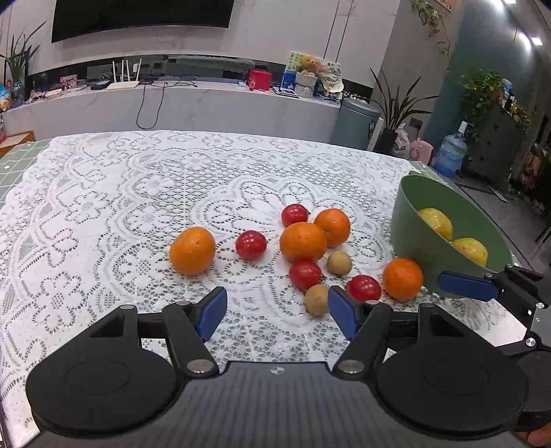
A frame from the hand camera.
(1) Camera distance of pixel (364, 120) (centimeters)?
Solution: 137.8
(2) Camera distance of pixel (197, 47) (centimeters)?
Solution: 127.0
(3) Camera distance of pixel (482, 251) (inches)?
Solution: 10.4
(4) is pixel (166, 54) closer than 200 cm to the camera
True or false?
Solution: True.
